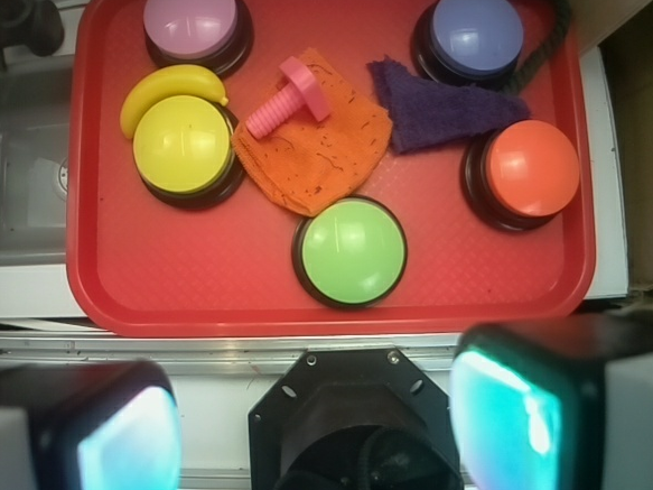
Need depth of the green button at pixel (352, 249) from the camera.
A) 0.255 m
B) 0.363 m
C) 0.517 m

A) 0.255 m

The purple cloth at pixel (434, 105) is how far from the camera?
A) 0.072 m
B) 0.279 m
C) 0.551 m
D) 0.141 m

B) 0.279 m

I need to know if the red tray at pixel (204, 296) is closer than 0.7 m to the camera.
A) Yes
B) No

A) Yes

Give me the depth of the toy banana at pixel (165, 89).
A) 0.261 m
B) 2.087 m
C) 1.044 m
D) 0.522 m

A) 0.261 m

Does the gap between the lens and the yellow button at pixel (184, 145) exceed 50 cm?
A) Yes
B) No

B) No

